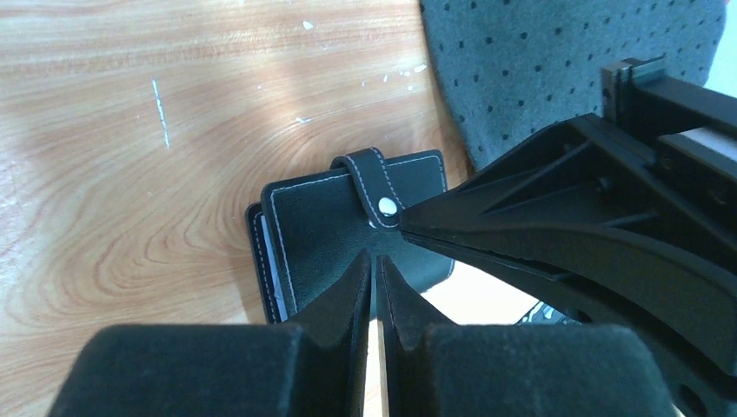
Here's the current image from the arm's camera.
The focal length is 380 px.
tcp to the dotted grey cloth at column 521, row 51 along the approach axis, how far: 0.144 metres
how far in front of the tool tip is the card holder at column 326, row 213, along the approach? 0.018 metres
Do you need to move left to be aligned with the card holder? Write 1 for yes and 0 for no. 1
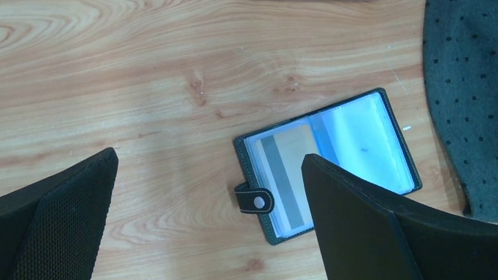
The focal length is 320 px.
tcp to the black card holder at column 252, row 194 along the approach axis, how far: 0.040 metres
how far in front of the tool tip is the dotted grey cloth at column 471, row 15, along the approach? 0.204 metres
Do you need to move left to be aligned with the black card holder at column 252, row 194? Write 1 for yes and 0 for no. 0
